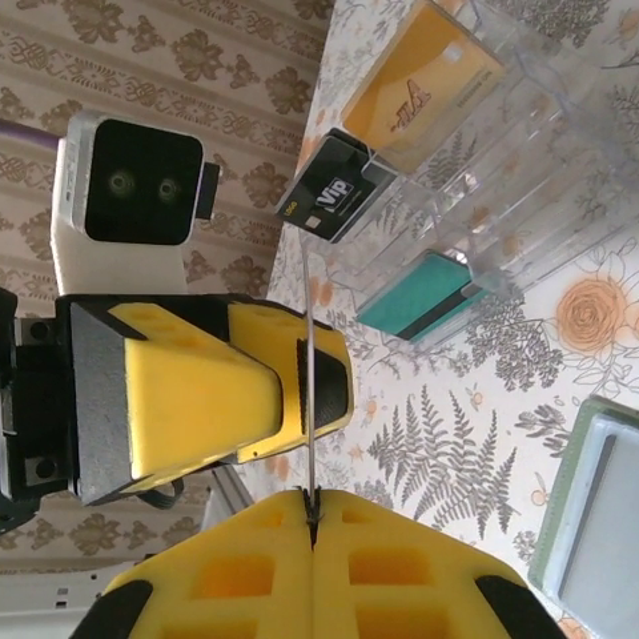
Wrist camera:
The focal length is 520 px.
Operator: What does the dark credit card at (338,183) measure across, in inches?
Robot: 2.0in
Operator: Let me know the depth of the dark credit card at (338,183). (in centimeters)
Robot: 35.7cm
